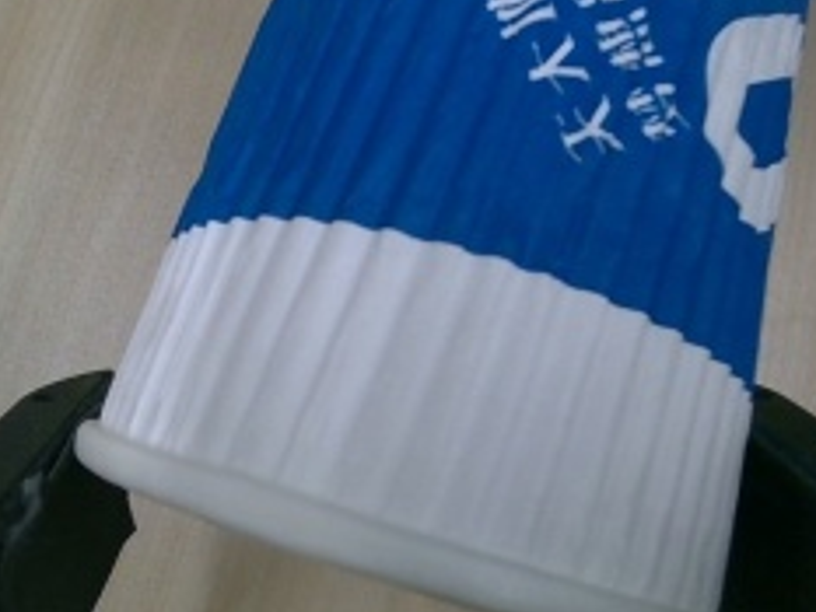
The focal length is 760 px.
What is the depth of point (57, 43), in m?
0.18
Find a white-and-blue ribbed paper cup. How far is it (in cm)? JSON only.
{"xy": [436, 386], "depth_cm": 5.1}
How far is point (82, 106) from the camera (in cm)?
17.4
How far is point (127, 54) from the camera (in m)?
0.18
